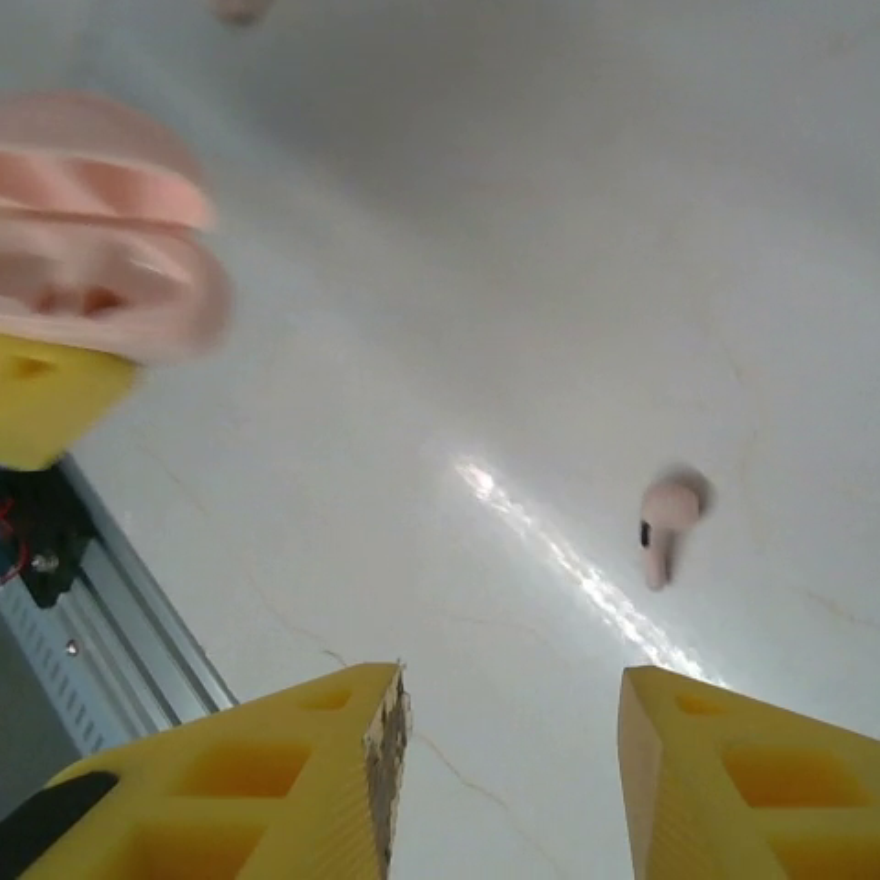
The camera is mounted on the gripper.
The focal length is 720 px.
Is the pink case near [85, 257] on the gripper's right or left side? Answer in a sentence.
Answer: With respect to the fingers, the pink case near [85, 257] is located on the left.
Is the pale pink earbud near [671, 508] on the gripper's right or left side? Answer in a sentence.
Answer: With respect to the fingers, the pale pink earbud near [671, 508] is located on the right.
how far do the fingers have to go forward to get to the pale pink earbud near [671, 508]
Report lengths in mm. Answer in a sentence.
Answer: The along-axis distance from the fingertips to the pale pink earbud near [671, 508] works out to 111 mm.
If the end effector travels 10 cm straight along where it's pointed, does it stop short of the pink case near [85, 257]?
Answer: no
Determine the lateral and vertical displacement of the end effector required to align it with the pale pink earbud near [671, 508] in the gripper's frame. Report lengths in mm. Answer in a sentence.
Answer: The alignment correction needed for the pale pink earbud near [671, 508] in gripper coordinates is 47 mm to the right and 40 mm down.
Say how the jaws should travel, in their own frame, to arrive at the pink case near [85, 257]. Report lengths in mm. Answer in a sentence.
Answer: Measured from the fingertips in the gripper's own frame, the pink case near [85, 257] lies 77 mm to the left, 44 mm up and 61 mm forward.
